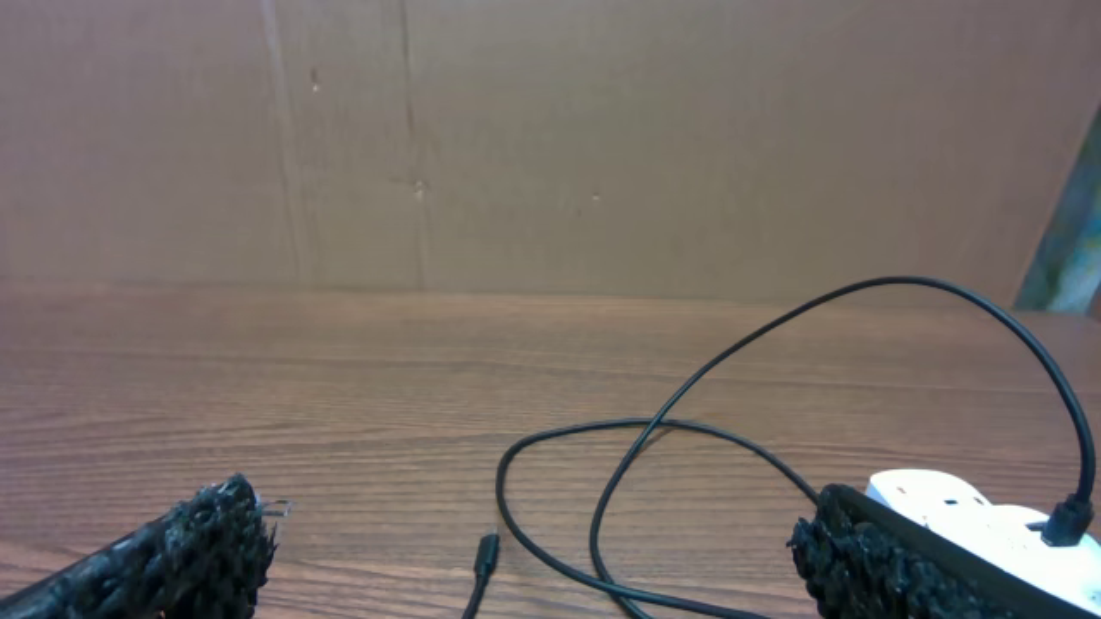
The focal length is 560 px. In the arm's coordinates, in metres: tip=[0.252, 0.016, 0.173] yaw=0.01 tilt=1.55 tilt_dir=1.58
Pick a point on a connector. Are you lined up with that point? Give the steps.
Connector: pixel (1072, 516)
Going straight down, the gripper lands: below the image
Error right in the image ~ 0.239 m
Error up in the image ~ 0.117 m
Image right, in the arm's axes = (cos(yaw), sin(yaw)) = (cos(0.01), sin(0.01)) = (1.000, 0.010)
Image up, in the arm's axes = (-sin(yaw), cos(yaw)) = (-0.010, 1.000)
Move = error right * image right + error up * image up = 0.239 * (1.000, 0.010) + 0.117 * (-0.010, 1.000) = (0.238, 0.119) m
Target = tip + move = (0.252, 0.016) + (0.238, 0.119) = (0.490, 0.135) m
Distance to move = sqrt(0.238**2 + 0.119**2) = 0.266 m
Lined up (within 0.02 m)? 0.266 >= 0.02, so no
